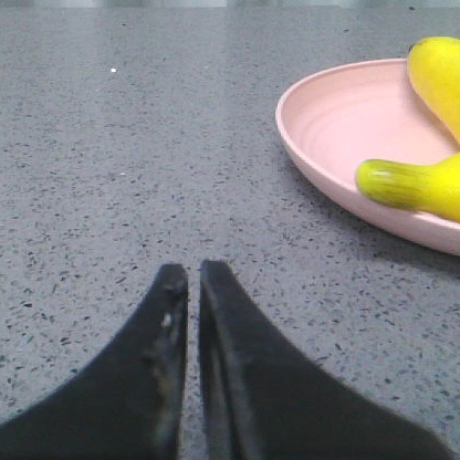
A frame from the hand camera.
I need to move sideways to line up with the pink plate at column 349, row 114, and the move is 3.9 inches to the right.
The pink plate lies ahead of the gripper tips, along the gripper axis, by 8.9 inches.
